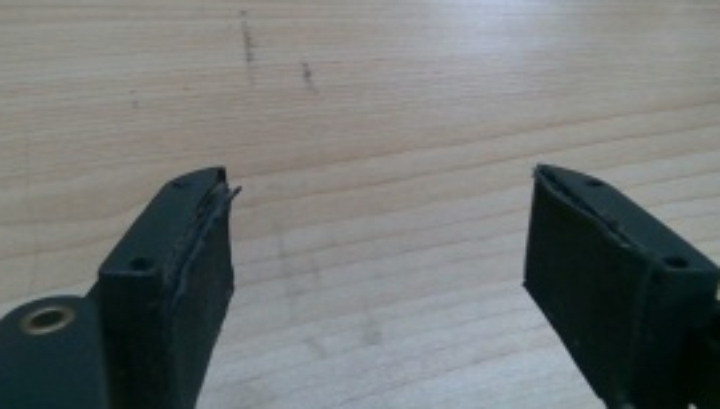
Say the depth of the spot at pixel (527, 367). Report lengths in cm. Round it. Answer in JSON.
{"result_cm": 17}
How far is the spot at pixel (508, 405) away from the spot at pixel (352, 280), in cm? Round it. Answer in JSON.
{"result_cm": 5}
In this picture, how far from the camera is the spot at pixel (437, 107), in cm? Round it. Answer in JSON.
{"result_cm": 21}
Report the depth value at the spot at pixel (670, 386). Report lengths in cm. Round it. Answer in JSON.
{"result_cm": 8}
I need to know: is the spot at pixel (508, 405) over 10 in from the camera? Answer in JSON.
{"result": false}
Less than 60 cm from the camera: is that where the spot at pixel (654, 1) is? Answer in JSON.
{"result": true}
